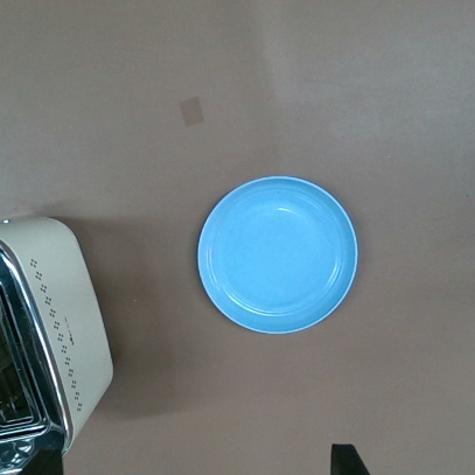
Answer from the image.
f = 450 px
**Say someone nudges the cream toaster located at x=74, y=315 straight away from the middle of the picture. Would it slide right or left?**
left

**If the camera panned right, would the cream toaster located at x=74, y=315's distance from the centre of the view grow?**
yes

